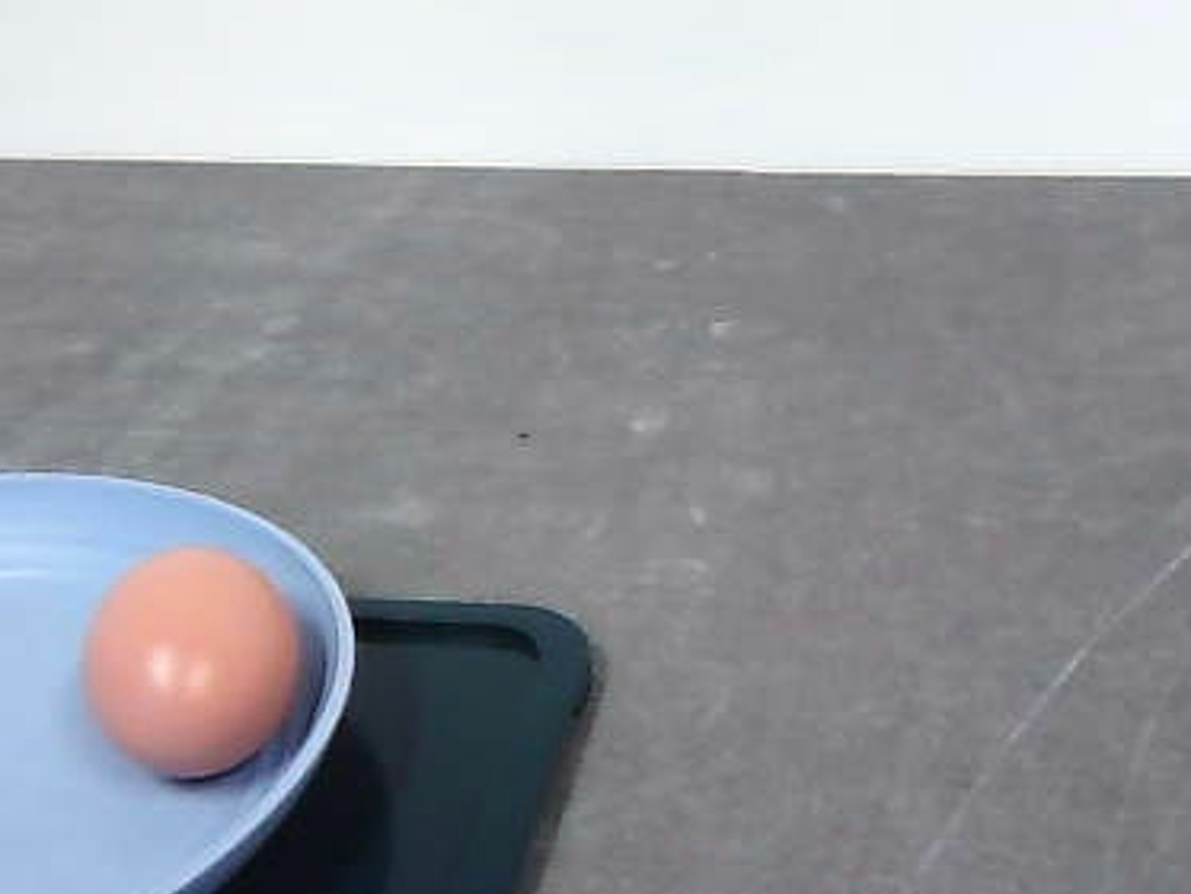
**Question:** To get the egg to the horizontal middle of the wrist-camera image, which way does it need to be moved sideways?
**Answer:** right

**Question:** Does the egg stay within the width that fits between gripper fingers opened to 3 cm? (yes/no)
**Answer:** no

